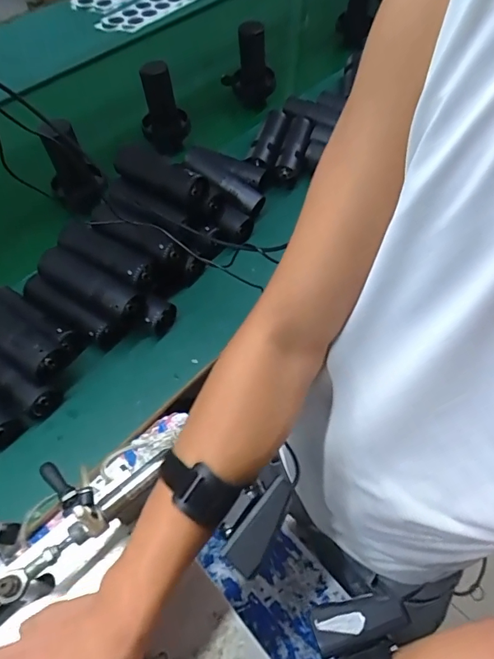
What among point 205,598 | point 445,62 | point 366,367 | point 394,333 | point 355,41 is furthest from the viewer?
point 355,41

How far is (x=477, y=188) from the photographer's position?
203mm

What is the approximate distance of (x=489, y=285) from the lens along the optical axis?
21.8 cm

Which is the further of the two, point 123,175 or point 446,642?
point 123,175

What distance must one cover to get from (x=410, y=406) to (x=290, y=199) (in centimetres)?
63.1

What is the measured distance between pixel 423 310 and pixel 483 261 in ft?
0.16

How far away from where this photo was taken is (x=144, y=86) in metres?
0.81

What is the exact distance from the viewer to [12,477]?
58.6 cm

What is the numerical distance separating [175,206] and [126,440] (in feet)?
1.17

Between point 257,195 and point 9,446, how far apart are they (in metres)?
0.57

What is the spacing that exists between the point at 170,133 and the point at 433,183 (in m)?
0.82

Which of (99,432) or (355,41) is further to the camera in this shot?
(355,41)

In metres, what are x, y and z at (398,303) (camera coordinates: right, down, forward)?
(0.092, -0.016, 0.269)

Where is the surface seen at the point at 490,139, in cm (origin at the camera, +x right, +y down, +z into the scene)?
(10.7, -8.3, 19.3)

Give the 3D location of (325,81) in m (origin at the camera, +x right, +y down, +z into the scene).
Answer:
(0.190, -0.604, 1.073)

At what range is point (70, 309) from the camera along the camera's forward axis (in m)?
0.65

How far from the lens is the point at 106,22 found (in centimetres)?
123.3

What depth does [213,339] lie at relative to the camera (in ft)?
2.25

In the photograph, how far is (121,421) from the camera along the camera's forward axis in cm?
63.4

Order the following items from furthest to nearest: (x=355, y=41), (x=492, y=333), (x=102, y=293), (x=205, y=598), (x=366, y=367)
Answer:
(x=355, y=41) > (x=102, y=293) > (x=205, y=598) > (x=366, y=367) > (x=492, y=333)

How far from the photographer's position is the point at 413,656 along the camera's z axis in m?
0.30

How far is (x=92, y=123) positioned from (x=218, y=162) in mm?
331
